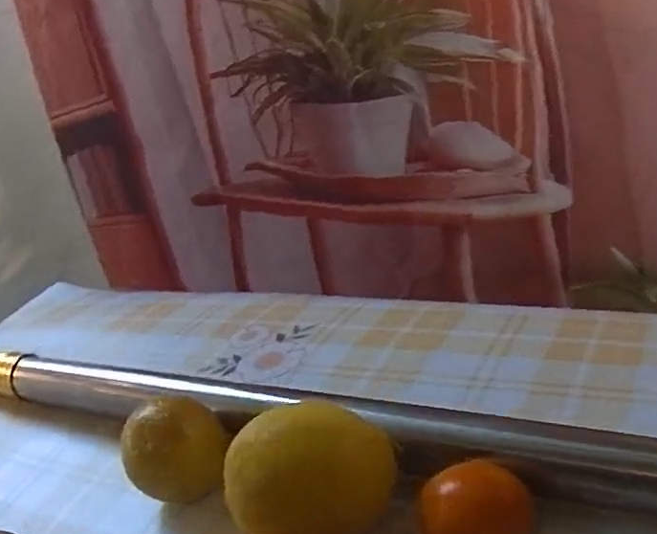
how much farther point (58, 93) is than point (495, 30) = 35.0cm.
straight-line distance point (203, 206) to point (120, 260) = 21.7cm.
estimated depth of point (120, 260) = 104.6cm.
less depth (point (104, 448) vs point (203, 206)) = Point (104, 448).
point (4, 234) z-depth = 126.7cm.
viewer distance to point (523, 162) = 64.9cm.
line length point (58, 93) to point (4, 234) = 42.8cm.
